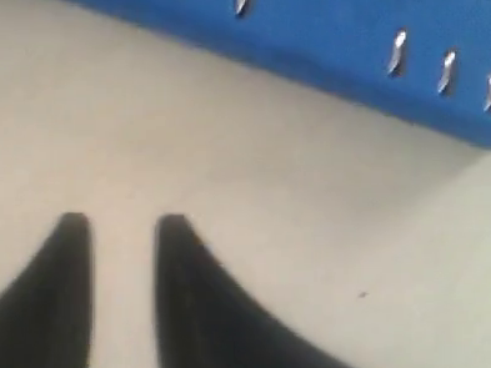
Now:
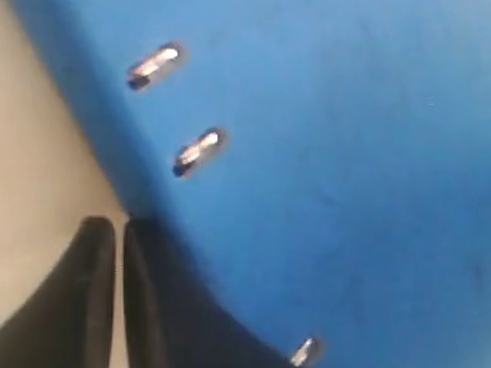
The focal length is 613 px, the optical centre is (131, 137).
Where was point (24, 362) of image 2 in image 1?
on the gripper
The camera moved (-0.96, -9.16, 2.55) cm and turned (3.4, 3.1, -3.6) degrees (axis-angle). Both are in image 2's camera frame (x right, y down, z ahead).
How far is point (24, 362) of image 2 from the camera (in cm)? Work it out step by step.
Same point in image 1: it moves with the camera, so can't triangulate
Depth by eye ~ 7.3 cm
